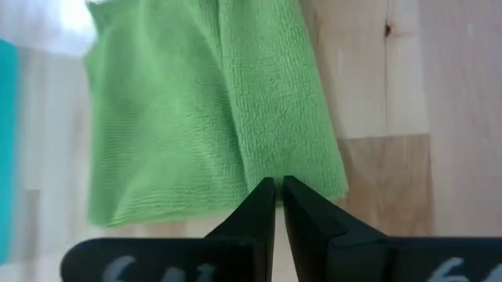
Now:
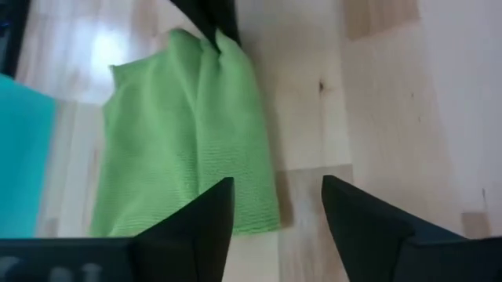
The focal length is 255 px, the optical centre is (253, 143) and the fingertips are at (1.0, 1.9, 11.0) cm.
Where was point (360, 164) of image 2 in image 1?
[439, 133]
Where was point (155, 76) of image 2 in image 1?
[151, 12]
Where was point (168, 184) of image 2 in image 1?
[187, 149]
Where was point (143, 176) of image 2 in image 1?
[151, 141]
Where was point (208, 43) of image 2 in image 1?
out of view
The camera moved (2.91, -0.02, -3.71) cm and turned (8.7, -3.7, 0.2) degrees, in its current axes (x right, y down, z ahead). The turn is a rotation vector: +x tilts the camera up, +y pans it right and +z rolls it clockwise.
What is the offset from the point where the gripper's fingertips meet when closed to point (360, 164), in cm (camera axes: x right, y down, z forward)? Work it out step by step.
Same point in image 1: (439, 133)
Lens distortion: small
Corrected for the turn = (439, 133) rotated by (-8.7, 3.7, -0.2) degrees = (467, 172)
Parallax in x = 467 - 360 = 107 px
Pixels from centre = 467 - 253 = 214 px
Depth = (focal length * move right - pixels from centre * move ahead) / parallax = (255 * 2.91 - 214 * (-3.71)) / 107 = (742.05 - (-793.94)) / 107 = 1535.99 / 107 = 14.4 cm
Right of the camera = (x - centre x) * depth / focal length = (360 - 253) * 14.4 / 255 = 6.0 cm
Down from the camera = (y - centre y) * depth / focal length = (164 - 143) * 14.4 / 255 = 1.2 cm
From the fingertips = (right, down, depth) - fingertips = (6.0, 1.2, 14.4) - (1.0, 1.9, 11.0) = (5.0, -0.7, 3.4) cm
Between the fingers? no
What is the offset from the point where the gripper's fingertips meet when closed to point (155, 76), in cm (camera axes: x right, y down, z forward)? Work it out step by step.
Same point in image 1: (151, 12)
Lens distortion: small
Corrected for the turn = (151, 12) rotated by (-8.7, 3.7, -0.2) degrees = (175, 60)
Parallax in x = 175 - 155 = 20 px
Pixels from centre = 175 - 253 = -78 px
Depth = (focal length * move right - pixels from centre * move ahead) / parallax = (255 * 2.91 - (-78) * (-3.71)) / 20 = (742.05 - 289.38) / 20 = 452.67 / 20 = 22.6 cm
Right of the camera = (x - centre x) * depth / focal length = (155 - 253) * 22.6 / 255 = -8.7 cm
Down from the camera = (y - centre y) * depth / focal length = (76 - 143) * 22.6 / 255 = -5.9 cm
From the fingertips = (right, down, depth) - fingertips = (-8.7, -5.9, 22.6) - (1.0, 1.9, 11.0) = (-9.7, -7.8, 11.6) cm
Between the fingers? no
